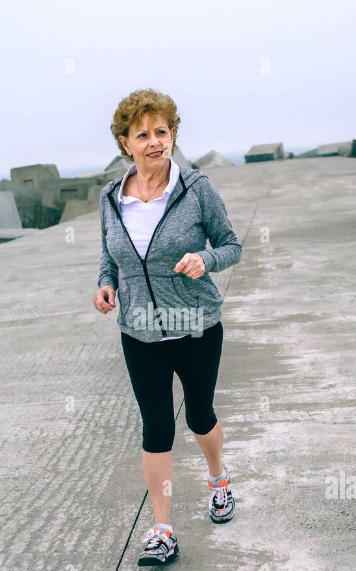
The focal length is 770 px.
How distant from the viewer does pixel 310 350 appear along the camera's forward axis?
538 cm

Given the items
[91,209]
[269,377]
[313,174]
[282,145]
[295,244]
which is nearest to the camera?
[269,377]

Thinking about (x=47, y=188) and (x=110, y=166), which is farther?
(x=110, y=166)

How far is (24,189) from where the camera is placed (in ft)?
78.7

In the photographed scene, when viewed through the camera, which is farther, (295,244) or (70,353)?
(295,244)

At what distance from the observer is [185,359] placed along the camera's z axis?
2882 mm

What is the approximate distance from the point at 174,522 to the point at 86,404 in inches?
67.2

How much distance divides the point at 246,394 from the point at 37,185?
23.0 meters

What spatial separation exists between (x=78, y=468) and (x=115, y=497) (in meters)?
0.43

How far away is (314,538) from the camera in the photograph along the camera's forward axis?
294cm

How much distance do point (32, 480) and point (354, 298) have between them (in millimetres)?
3875

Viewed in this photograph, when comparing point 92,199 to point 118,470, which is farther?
point 92,199

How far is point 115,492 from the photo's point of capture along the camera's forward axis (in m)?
3.48

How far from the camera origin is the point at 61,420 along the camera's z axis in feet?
14.8

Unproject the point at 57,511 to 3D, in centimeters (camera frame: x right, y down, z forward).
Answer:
(-53, 100, 335)

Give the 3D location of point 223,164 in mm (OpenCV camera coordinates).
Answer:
(2271, -5987, 39048)

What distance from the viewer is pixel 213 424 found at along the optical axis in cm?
307

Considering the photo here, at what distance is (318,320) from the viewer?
615cm

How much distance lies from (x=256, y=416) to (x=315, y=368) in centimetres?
86

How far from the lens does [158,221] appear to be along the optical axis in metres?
2.87

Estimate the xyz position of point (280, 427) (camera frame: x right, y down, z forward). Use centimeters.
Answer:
(55, 76, 408)

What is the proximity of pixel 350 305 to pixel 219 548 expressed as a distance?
3.92 m

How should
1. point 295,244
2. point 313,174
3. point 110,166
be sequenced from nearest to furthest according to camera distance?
point 295,244
point 313,174
point 110,166
